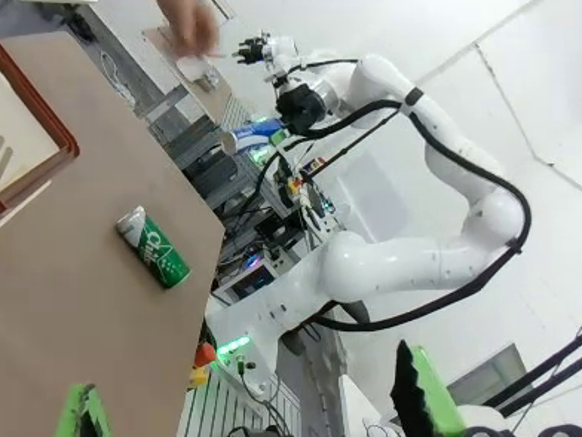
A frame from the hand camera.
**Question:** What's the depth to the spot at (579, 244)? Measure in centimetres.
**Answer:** around 355.5 cm

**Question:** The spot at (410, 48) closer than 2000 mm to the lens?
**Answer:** no

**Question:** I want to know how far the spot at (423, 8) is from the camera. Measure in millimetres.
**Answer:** around 4128 mm

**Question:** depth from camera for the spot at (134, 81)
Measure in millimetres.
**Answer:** around 4419 mm

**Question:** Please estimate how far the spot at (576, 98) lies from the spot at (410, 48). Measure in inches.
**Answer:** around 64.6 in

